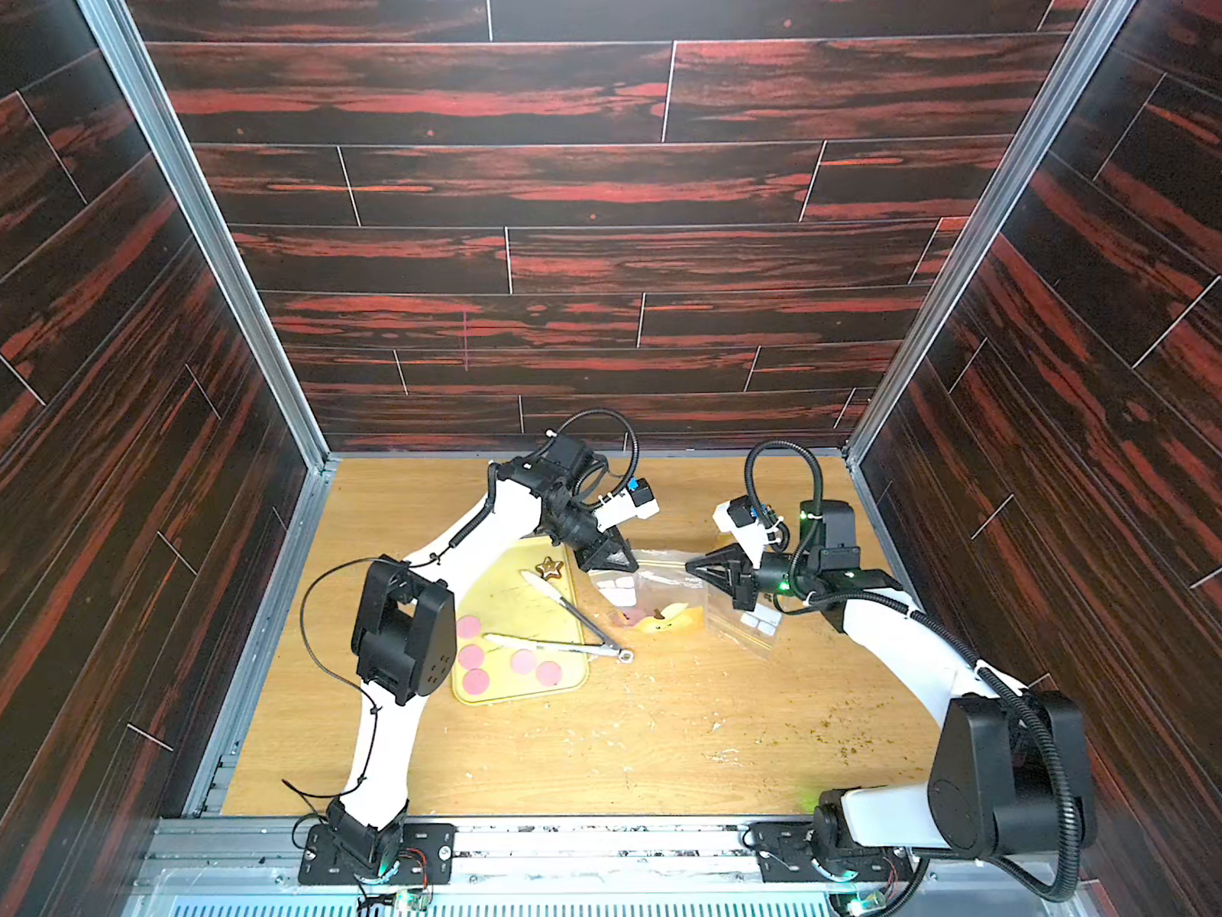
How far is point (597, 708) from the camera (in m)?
0.879
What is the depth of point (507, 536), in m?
0.633
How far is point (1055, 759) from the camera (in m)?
0.381
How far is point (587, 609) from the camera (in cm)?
98.7
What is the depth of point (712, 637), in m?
0.953
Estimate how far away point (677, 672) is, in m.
0.913
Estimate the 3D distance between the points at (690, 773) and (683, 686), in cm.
12.8
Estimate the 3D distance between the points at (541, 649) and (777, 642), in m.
0.396
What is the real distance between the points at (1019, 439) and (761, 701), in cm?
53.5
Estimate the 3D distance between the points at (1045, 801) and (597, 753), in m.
0.534
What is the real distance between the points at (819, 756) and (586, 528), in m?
0.495
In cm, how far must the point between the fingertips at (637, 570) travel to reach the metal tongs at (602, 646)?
15.3
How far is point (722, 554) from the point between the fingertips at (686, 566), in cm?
6.1
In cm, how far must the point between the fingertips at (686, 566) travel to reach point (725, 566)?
6.9
